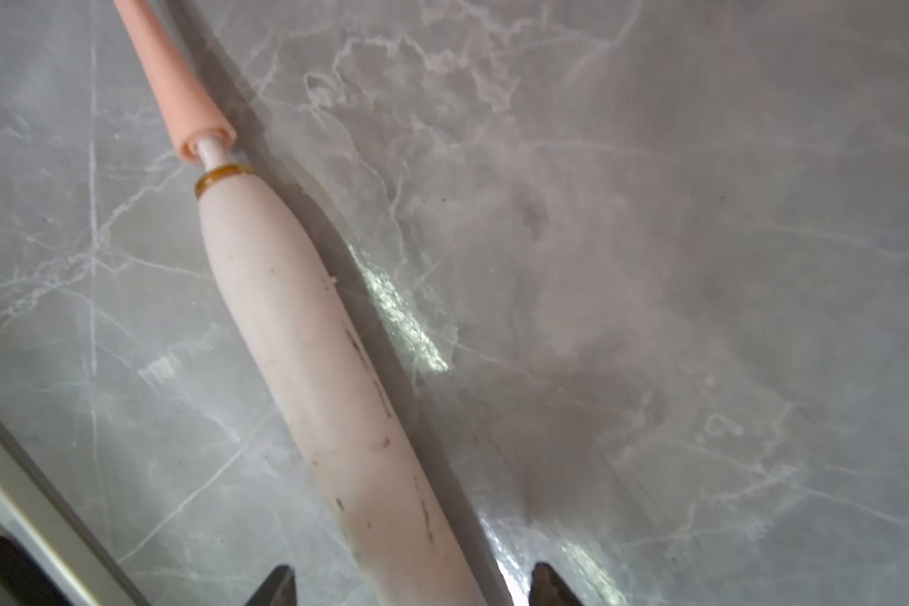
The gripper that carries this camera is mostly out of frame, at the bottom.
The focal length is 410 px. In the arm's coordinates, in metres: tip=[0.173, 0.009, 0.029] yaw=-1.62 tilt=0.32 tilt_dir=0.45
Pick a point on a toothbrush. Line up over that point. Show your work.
Toothbrush: pixel (283, 303)
Where the gripper would land: (414, 585)
Error right in the image ≈ -0.028 m
Error up in the image ≈ 0.062 m
Image right, in the arm's axes = (cos(yaw), sin(yaw)) = (cos(-1.62), sin(-1.62)) = (-0.049, -0.999)
Image up, in the arm's axes = (-sin(yaw), cos(yaw)) = (0.999, -0.049)
Move = error right × image right + error up × image up = -0.028 × (-0.049, -0.999) + 0.062 × (0.999, -0.049) = (0.063, 0.025) m
Goal = tip + move = (0.173, 0.009) + (0.063, 0.025) = (0.236, 0.034) m
Distance to move = √(0.063² + 0.025²) = 0.068 m
Already lined up (within 0.02 m)? 0.068 ≥ 0.02, so no
